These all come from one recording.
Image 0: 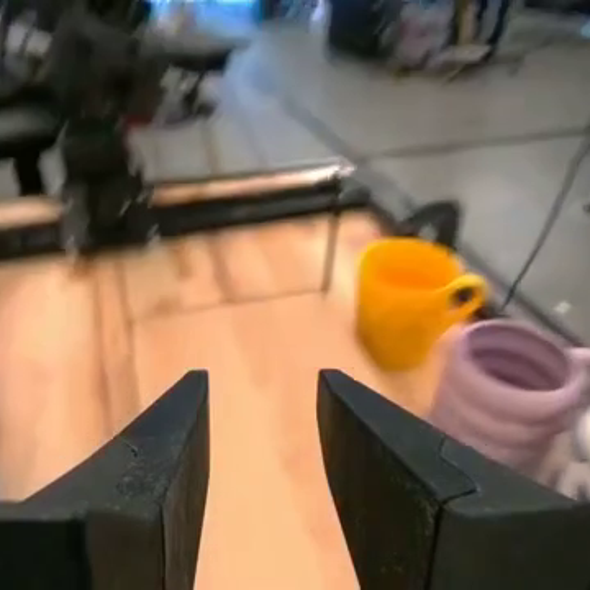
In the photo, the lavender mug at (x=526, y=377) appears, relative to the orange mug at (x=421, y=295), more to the right.
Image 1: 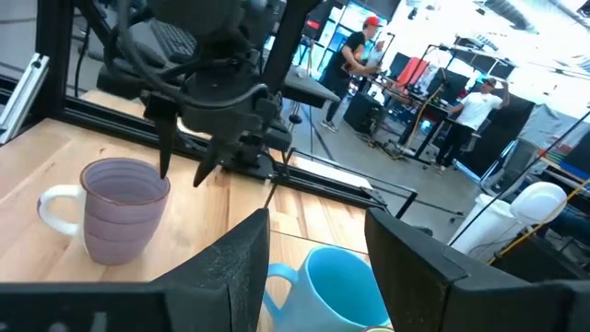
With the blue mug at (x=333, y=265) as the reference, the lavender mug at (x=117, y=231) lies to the left in the picture.
